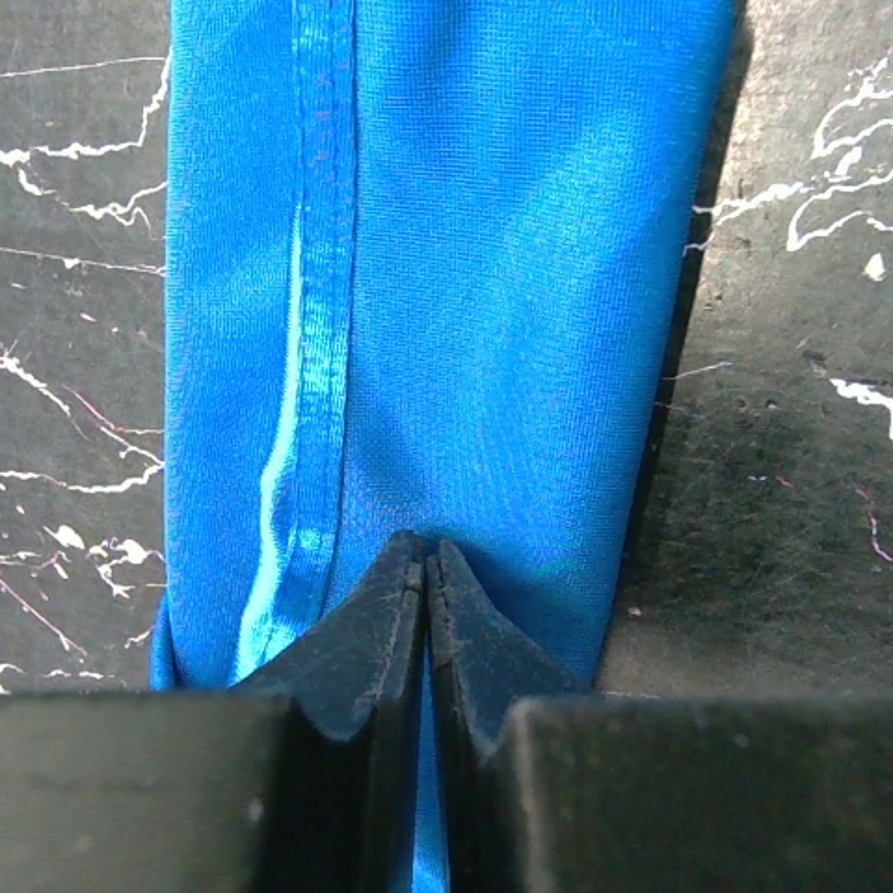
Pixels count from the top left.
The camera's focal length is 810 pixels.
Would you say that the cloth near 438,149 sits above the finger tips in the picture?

yes

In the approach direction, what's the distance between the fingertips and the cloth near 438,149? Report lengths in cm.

3.6

